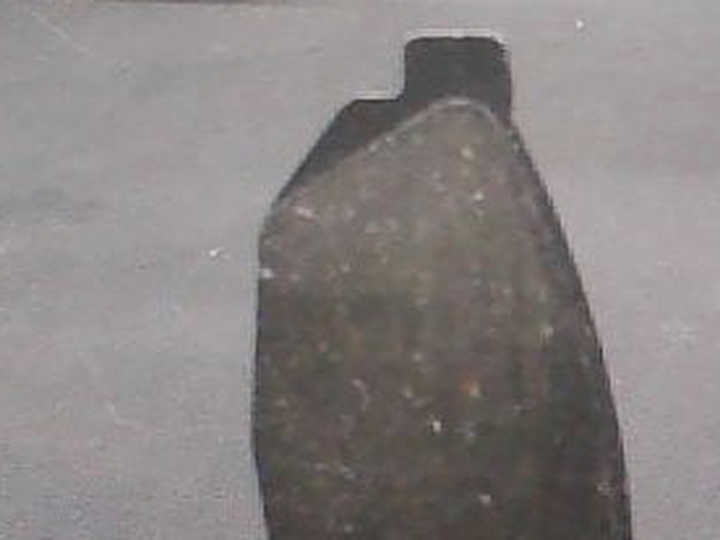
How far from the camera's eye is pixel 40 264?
72.0 centimetres

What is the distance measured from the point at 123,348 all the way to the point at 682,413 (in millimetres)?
271

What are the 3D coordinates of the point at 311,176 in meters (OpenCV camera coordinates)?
(-0.005, -0.009, 0.131)

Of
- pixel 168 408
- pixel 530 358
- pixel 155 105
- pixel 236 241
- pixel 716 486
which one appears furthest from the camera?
pixel 155 105

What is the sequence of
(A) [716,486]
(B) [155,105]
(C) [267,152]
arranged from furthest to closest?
(B) [155,105] > (C) [267,152] > (A) [716,486]

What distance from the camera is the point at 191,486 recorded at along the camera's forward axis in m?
0.54

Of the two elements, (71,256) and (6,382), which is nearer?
(6,382)

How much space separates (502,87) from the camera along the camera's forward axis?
13.6 centimetres

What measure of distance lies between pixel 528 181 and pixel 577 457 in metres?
0.03

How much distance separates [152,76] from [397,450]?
0.87m

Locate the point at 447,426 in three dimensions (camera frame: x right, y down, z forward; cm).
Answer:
(0.9, 1.6, 12.7)

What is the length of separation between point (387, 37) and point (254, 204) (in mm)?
294

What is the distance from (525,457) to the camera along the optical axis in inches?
4.98

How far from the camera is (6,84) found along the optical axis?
3.194 feet

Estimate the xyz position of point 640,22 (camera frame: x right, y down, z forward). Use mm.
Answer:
(218, -193, 1004)

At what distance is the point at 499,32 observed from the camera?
100.4 centimetres

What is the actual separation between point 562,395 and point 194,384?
48.8cm

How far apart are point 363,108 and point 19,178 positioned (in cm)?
71.8

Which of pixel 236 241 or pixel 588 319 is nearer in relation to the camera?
pixel 588 319

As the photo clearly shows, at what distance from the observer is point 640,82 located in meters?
0.90

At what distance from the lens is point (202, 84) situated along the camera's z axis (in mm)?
946

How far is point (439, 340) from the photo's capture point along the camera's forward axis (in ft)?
0.42

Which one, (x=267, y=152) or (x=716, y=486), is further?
(x=267, y=152)
